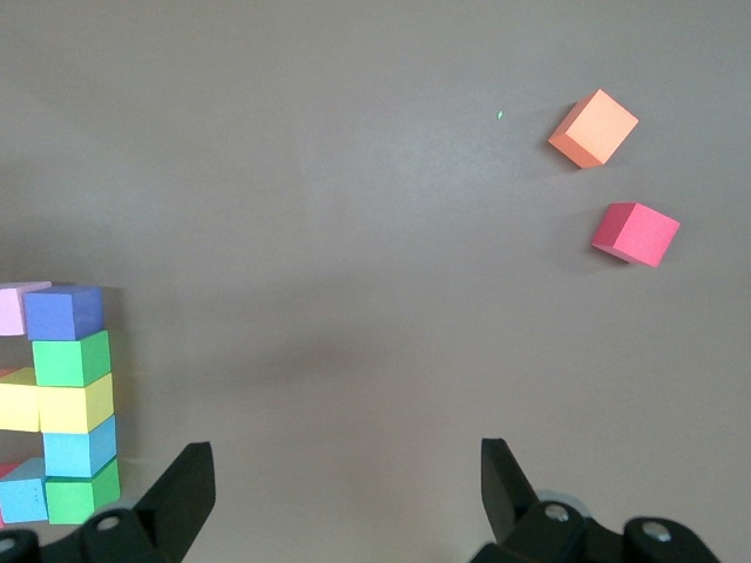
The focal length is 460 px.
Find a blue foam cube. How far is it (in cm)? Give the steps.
Pixel: (61, 311)
Opposite edges: (62, 285), (65, 339)
Apparent span = √((65 − 62)² + (339 − 285)²) = 54 px
True span ≈ 7.0 cm
Depth = focal length × true span ÷ apparent span = 460 × 7.0 ÷ 54 = 59.6 cm
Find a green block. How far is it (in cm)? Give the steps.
Pixel: (72, 363)
Opposite edges: (69, 342), (76, 386)
Apparent span = √((76 − 69)² + (386 − 342)²) = 45 px
True span ≈ 5.6 cm
Depth = focal length × true span ÷ apparent span = 460 × 5.6 ÷ 45 = 57.2 cm
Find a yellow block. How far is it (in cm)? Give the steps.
Pixel: (68, 409)
Opposite edges: (73, 387), (82, 433)
Apparent span = √((82 − 73)² + (433 − 387)²) = 47 px
True span ≈ 6.1 cm
Depth = focal length × true span ÷ apparent span = 460 × 6.1 ÷ 47 = 59.7 cm
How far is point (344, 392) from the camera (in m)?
0.63
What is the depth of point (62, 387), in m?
0.56
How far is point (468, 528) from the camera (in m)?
0.67
